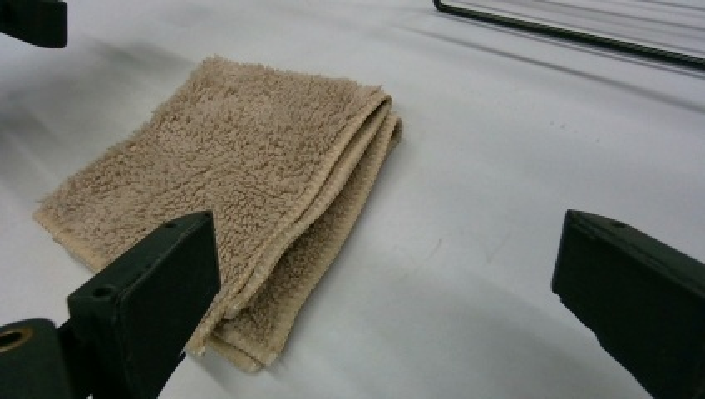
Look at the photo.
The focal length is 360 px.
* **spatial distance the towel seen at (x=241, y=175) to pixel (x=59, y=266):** 3.9 inches
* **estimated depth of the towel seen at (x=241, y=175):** 6.1 inches
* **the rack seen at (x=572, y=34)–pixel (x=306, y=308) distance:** 7.6 inches
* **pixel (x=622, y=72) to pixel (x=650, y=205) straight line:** 3.1 inches
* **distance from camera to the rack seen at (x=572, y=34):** 7.5 inches
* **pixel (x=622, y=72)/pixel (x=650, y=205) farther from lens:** pixel (x=622, y=72)
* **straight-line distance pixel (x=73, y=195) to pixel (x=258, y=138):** 3.6 inches
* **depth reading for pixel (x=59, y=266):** 6.6 inches
